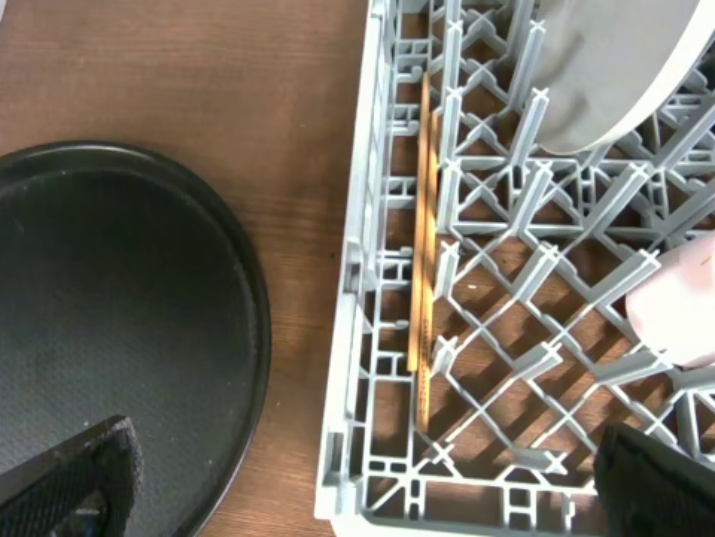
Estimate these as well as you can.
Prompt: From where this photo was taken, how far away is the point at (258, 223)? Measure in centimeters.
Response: 39.5 cm

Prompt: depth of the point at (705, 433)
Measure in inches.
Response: 11.8 in

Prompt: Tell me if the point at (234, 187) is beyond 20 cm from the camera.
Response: yes

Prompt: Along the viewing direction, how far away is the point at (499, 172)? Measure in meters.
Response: 0.365 m

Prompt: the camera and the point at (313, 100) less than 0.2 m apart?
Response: no

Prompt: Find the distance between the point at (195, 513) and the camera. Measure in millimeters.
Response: 320 mm

